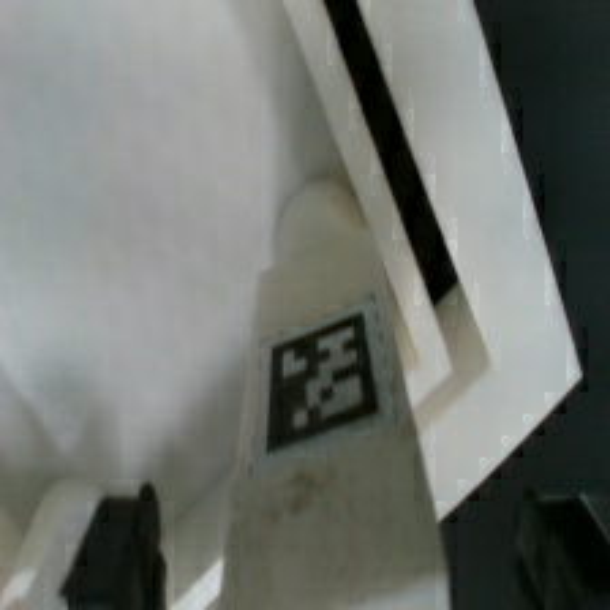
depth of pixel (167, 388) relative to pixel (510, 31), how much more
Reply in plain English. Pixel (167, 388) is farther from the camera than pixel (510, 31) by 26 mm.
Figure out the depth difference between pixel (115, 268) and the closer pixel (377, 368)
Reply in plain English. The extra depth of pixel (115, 268) over pixel (377, 368) is 56 mm.
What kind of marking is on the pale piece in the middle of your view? It has a square black-and-white fiducial tag with a blocky pattern.
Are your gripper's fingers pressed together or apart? Spread apart
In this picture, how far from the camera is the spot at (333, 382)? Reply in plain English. In camera coordinates, the spot at (333, 382) has a depth of 83 mm.
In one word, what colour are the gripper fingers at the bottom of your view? Black
